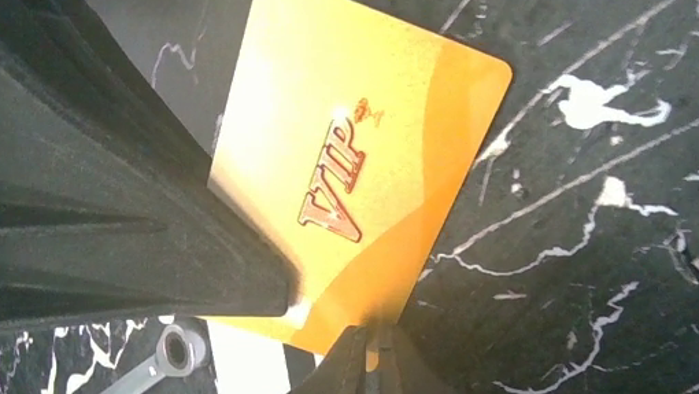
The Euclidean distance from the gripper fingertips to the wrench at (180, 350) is 92 mm.
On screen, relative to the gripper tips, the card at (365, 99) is higher.
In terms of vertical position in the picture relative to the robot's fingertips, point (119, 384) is further down.
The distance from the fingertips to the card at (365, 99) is 57 mm.
